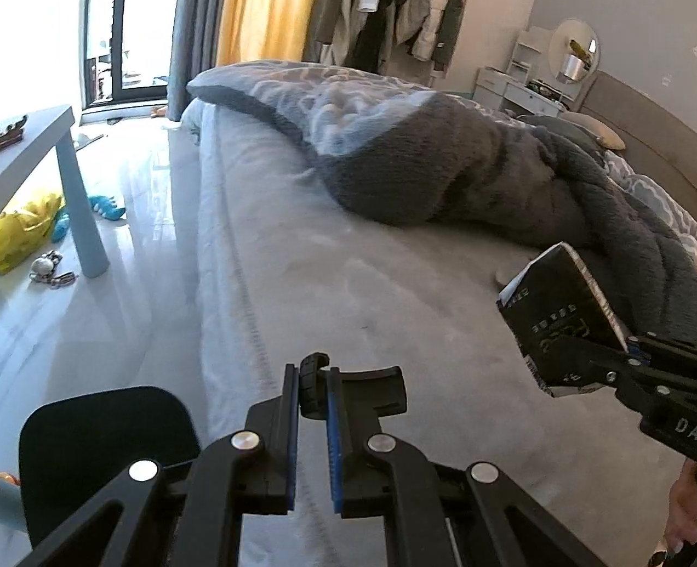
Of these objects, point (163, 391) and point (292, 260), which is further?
point (163, 391)

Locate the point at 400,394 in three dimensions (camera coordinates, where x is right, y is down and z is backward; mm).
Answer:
(21, 43, -127)

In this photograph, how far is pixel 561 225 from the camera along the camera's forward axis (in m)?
0.393

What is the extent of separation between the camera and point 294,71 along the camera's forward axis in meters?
0.659

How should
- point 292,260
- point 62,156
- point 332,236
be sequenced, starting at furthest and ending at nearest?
point 62,156 → point 332,236 → point 292,260

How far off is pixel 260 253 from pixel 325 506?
199mm

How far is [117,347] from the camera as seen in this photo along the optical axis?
1.953 feet

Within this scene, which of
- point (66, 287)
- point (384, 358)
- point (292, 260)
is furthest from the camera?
point (66, 287)

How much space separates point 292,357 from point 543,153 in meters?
0.430

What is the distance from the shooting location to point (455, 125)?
292 millimetres

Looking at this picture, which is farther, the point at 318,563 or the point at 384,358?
the point at 384,358

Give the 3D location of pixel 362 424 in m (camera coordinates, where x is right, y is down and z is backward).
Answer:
(0.005, 0.039, -0.088)

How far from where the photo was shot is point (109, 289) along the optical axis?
0.694 m

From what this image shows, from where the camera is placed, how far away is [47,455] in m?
0.213

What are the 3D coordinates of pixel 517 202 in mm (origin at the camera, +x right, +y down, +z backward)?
(191, -90, -337)

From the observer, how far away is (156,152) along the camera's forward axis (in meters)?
1.258

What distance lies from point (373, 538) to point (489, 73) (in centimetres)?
264.0

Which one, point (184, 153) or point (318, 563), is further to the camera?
point (184, 153)

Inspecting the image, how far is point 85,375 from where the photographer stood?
1.718 ft

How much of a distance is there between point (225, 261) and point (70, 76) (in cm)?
206.2

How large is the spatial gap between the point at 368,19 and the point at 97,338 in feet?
5.795

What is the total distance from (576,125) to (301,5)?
151.6 centimetres

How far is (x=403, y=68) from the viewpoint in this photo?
1894mm
